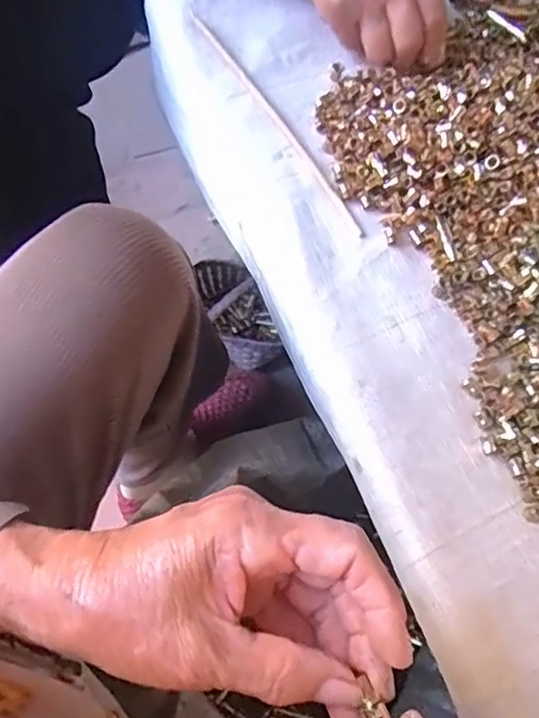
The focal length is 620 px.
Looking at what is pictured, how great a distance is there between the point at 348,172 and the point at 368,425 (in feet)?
0.60

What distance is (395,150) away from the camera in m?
0.43

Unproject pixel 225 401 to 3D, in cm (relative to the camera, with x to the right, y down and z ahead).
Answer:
(-5.3, 5.1, 74.9)

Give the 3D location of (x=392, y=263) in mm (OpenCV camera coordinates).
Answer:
(83, -64, 418)

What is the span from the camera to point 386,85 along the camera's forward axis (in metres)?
0.46

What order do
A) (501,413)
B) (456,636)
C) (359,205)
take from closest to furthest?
(456,636) < (501,413) < (359,205)

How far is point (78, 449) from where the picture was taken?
0.35 metres

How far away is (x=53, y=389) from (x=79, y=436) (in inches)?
1.17

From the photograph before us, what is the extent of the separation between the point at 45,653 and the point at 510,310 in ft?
1.14

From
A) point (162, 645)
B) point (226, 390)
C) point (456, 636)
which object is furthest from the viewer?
point (226, 390)

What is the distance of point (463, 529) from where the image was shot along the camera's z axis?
1.148 ft

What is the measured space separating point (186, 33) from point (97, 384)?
0.30m

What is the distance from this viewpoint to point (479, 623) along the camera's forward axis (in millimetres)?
331

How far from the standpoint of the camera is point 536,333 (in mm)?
398

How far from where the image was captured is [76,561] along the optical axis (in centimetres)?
22.9

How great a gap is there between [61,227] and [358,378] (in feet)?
0.64

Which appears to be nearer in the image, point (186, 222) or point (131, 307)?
point (131, 307)

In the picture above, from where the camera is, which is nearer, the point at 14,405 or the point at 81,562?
the point at 81,562

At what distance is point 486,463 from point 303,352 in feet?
0.43

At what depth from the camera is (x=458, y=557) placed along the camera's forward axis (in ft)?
1.13

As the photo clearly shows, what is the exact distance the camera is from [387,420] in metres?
0.37

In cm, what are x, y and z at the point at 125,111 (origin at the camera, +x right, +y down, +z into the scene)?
(-19.8, -34.2, 86.5)

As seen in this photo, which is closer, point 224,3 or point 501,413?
point 501,413
